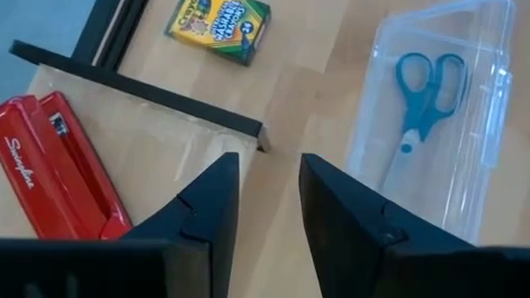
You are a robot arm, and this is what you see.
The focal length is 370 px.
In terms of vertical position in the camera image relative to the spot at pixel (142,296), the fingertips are further up.
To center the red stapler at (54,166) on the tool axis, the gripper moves 12.7 centimetres to the left and 5.9 centimetres down.
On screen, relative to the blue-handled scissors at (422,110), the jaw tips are lower.
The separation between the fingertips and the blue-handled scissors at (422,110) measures 35.0 centimetres.
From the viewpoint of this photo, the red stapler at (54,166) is 23.2 centimetres away.
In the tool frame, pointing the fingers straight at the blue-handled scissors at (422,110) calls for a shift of 19.3 centimetres to the right and 8.4 centimetres down.
